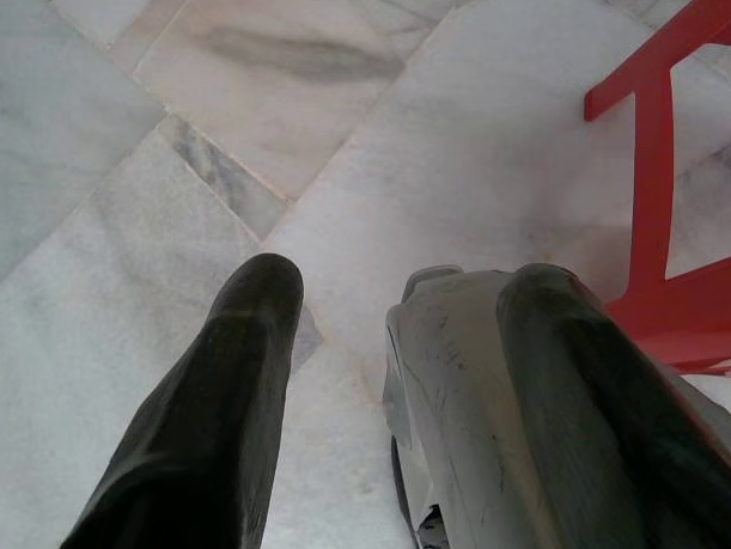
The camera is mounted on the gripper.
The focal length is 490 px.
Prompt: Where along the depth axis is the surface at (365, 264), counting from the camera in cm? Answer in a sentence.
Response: The distance from the camera to the surface at (365, 264) comes out to 54 cm.

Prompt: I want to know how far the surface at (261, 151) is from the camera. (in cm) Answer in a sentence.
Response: From the lens, the surface at (261, 151) is about 57 cm away.

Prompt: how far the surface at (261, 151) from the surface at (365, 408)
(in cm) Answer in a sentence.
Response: The surface at (365, 408) lies at a distance from the surface at (261, 151) of about 32 cm.

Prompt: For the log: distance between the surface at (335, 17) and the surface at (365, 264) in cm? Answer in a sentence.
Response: Taking depth into account, the surface at (335, 17) and the surface at (365, 264) are 32 cm apart.

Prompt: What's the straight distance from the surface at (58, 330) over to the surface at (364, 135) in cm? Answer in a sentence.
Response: The actual distance between the surface at (58, 330) and the surface at (364, 135) is close to 42 cm.

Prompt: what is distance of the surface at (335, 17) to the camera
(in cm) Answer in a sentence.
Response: Along the camera's viewing axis, the surface at (335, 17) is 60 cm out.

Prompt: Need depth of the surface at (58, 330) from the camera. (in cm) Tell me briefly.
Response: The surface at (58, 330) is at a depth of 54 cm.

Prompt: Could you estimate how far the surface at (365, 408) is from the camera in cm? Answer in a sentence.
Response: In this image, the depth of the surface at (365, 408) is roughly 51 cm.

